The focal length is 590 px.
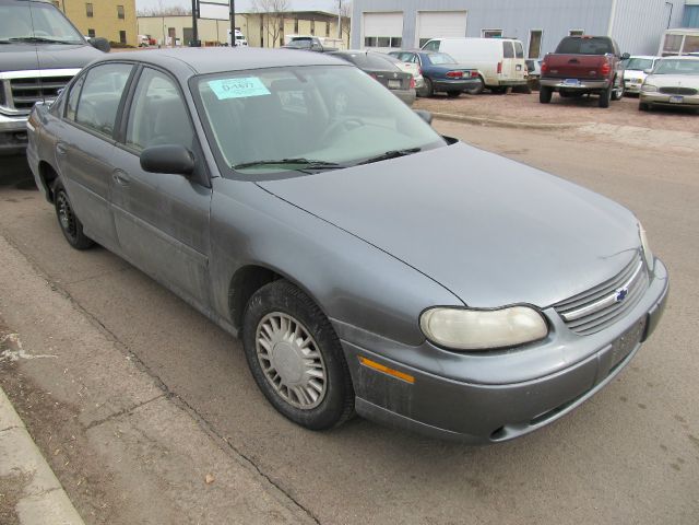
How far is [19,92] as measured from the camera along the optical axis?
22.4 ft

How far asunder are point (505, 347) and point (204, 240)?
5.35 ft

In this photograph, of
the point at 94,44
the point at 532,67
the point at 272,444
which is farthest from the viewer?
the point at 532,67

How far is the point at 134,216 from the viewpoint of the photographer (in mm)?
3627

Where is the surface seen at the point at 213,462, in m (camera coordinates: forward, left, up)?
(2.59, 0.60, -0.88)

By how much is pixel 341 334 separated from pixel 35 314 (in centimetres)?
258

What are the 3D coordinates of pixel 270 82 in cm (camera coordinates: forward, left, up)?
(346, 47, 106)

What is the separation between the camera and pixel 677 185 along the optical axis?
7711 millimetres

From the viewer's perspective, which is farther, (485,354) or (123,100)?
(123,100)

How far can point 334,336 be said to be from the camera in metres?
2.44

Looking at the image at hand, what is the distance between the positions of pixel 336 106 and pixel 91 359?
2.08 metres

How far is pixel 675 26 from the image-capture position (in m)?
38.0

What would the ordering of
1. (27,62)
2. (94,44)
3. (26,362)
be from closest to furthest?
(26,362) → (27,62) → (94,44)

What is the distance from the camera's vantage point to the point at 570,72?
16.0m

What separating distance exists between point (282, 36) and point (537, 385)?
252 feet

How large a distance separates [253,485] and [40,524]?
31.4 inches

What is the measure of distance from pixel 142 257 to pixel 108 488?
1.62 meters

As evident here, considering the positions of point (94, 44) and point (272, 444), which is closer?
point (272, 444)

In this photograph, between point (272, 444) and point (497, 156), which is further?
point (497, 156)

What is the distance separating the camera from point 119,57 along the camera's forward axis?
407cm

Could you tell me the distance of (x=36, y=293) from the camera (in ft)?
13.9

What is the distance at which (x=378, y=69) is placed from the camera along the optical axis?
1466 cm

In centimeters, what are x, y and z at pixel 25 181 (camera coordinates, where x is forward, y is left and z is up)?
(748, 412, 104)
